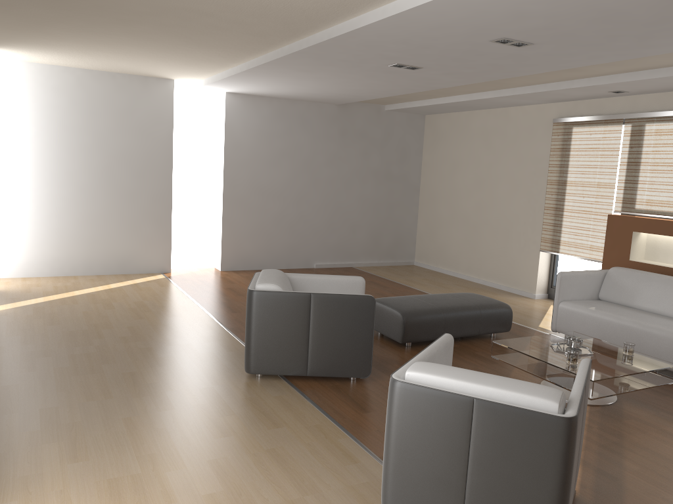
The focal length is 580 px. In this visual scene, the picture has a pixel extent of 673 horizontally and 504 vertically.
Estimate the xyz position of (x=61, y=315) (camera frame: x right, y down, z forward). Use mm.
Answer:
(-2636, 608, 5586)

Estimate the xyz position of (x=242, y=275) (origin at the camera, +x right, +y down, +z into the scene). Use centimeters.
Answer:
(-131, 33, 809)

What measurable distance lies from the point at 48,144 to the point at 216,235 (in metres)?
2.50

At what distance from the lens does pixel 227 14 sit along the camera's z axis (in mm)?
4198

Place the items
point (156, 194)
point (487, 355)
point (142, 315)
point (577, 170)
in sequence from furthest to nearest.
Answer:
1. point (156, 194)
2. point (577, 170)
3. point (142, 315)
4. point (487, 355)

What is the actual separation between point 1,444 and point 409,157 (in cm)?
764

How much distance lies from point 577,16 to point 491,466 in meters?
2.69

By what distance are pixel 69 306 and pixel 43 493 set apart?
11.9 ft

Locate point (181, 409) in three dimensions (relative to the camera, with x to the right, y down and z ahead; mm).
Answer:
(-959, 976, 3613)

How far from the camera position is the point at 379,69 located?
18.4 ft

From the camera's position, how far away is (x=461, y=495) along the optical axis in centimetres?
236

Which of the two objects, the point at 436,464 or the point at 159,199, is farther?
the point at 159,199

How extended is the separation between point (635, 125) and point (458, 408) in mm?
5243

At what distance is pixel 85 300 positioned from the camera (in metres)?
6.20

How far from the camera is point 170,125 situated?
774cm

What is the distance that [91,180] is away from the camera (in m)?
7.39

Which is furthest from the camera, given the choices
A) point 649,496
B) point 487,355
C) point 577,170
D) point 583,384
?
point 577,170

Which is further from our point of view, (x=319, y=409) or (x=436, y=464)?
(x=319, y=409)

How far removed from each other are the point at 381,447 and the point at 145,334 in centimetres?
271

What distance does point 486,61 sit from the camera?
4.96 meters

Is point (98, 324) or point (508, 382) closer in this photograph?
point (508, 382)

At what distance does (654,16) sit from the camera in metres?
3.39

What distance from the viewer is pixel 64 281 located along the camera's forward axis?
23.3ft
